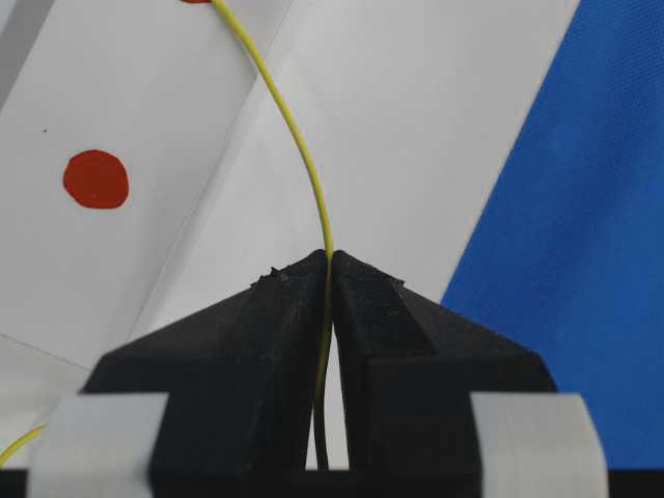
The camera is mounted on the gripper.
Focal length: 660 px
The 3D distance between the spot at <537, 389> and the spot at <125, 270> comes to 13.2 cm.
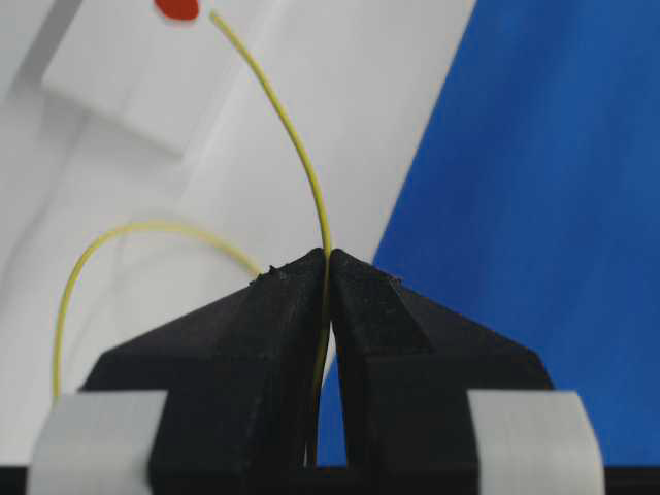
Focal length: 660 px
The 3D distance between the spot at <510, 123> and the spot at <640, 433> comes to 16.1 cm.
